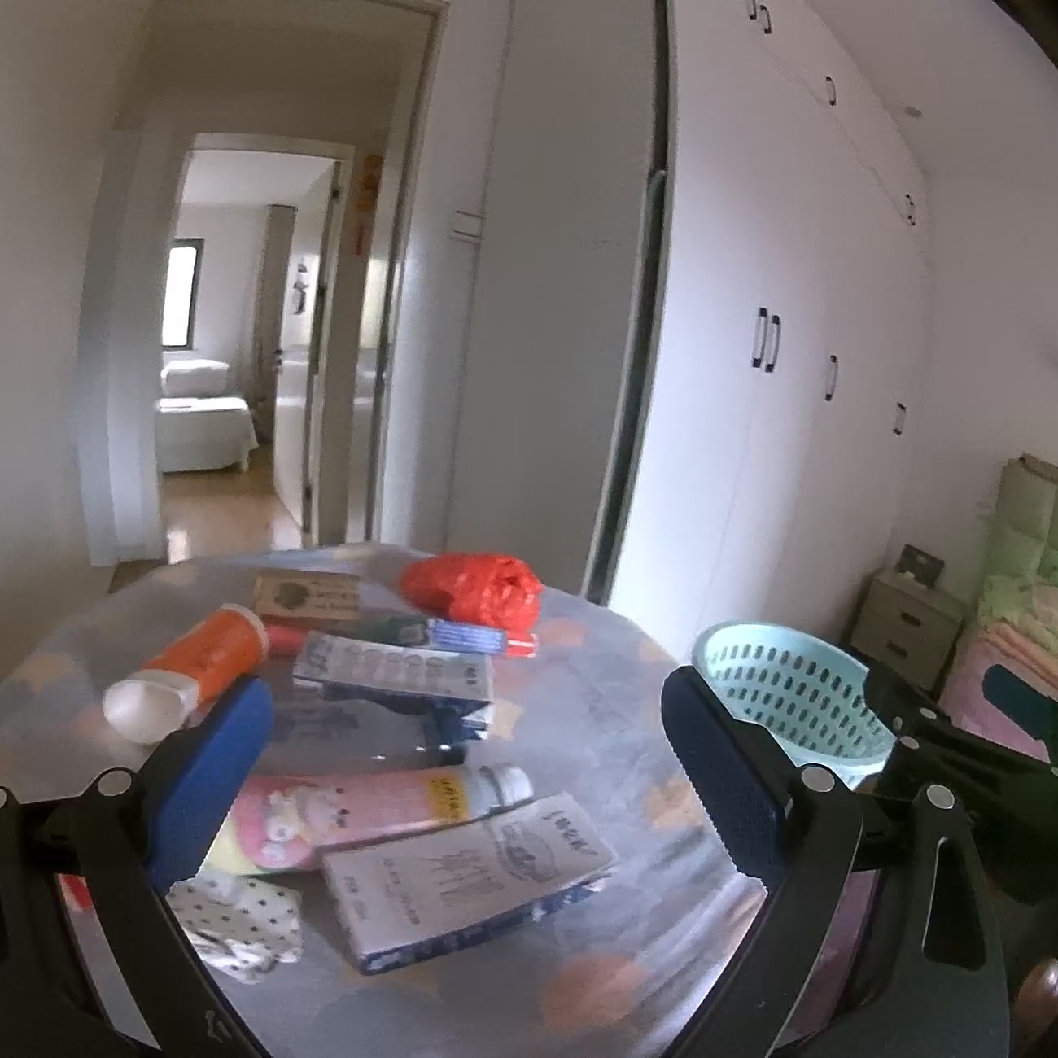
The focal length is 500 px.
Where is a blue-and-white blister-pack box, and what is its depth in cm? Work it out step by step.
Location: (396, 672)
Edge pixels: (295, 662), (491, 689)
Size in the image = sqrt((491 - 295)**2 + (689 - 662)**2) = 198 px
True size ~ 12.9 cm
Distance = focal length * true size / size in the image = 500 * 12.9 / 198 = 32.6 cm
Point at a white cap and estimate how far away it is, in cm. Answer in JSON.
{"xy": [511, 784], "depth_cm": 23.6}
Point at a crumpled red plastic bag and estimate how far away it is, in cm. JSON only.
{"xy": [474, 588], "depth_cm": 42.9}
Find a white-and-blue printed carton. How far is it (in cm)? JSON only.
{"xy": [469, 880], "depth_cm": 18.5}
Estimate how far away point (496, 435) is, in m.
1.066
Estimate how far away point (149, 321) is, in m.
1.684
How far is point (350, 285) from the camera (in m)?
1.968
